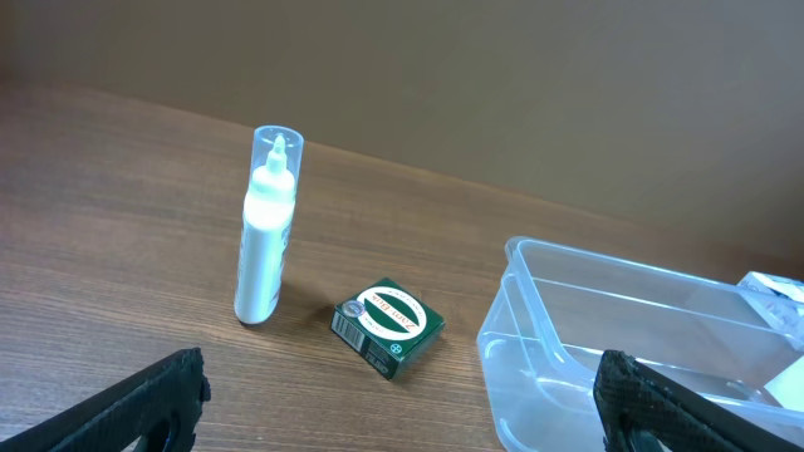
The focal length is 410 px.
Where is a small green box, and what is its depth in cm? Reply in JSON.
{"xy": [386, 324], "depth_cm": 29.8}
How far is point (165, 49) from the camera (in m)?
0.522
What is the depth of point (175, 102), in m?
0.558
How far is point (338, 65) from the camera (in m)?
0.540
